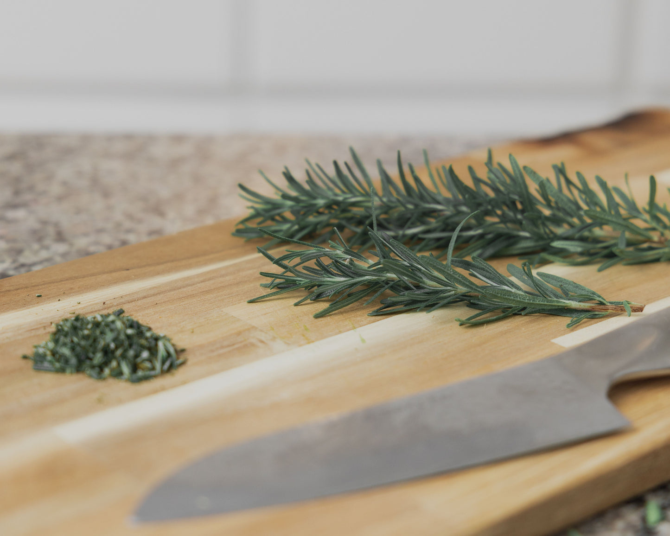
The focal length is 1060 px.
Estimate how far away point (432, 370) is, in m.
0.356
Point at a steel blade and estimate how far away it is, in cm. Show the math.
Position in the image: (392, 441)
Opposite edges: (138, 508), (603, 394)
Size in the image = sqrt((603 - 138)^2 + (508 - 394)^2) = 479 px
True size ≈ 14.2 cm
Depth = focal length * true size / size in the image = 1060 * 14.2 / 479 = 31.4 cm
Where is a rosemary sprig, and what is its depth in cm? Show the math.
Position in the image: (425, 281)
Opposite edges: (262, 273), (642, 305)
Size in the image = sqrt((642 - 262)^2 + (305 - 273)^2) = 381 px
True size ≈ 13.9 cm
Depth = focal length * true size / size in the image = 1060 * 13.9 / 381 = 38.7 cm
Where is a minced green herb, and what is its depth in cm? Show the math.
Position in the image: (106, 349)
Opposite edges: (22, 356), (182, 350)
Size in the image = sqrt((182 - 22)^2 + (356 - 350)^2) = 160 px
True size ≈ 5.4 cm
Depth = focal length * true size / size in the image = 1060 * 5.4 / 160 = 35.8 cm
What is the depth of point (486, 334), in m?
0.376
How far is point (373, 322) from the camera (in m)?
0.385
